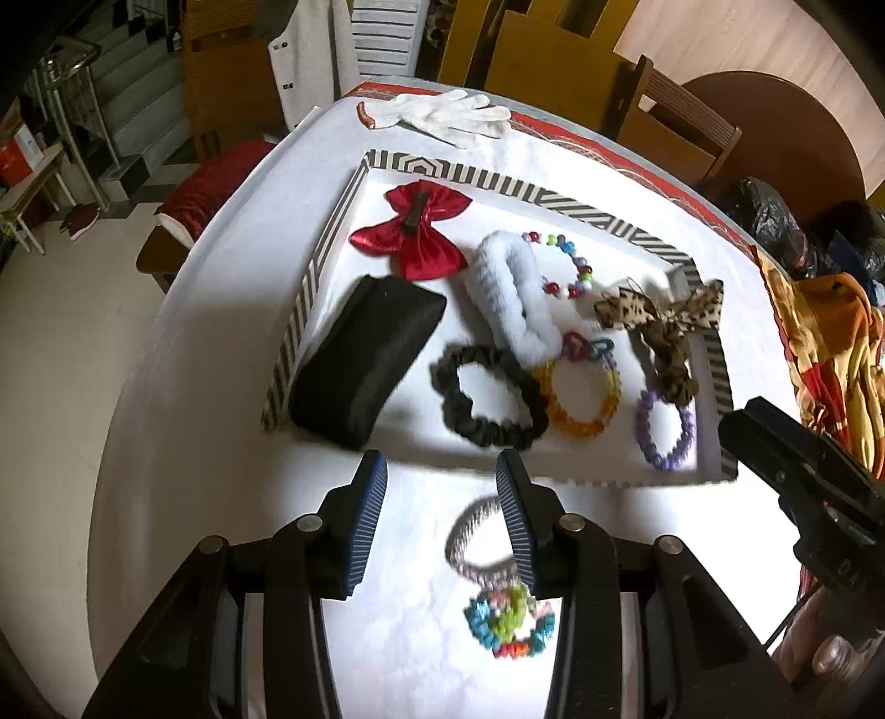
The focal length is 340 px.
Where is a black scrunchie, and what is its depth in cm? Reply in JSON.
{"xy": [480, 430], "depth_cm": 18.8}
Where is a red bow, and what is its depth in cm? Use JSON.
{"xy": [428, 255], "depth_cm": 21.2}
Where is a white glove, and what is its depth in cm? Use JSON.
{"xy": [449, 115], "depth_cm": 32.2}
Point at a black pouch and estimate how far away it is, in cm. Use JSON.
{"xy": [385, 323], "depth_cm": 18.0}
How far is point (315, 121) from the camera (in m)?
0.296
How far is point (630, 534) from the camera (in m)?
0.190
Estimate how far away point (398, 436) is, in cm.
18.7
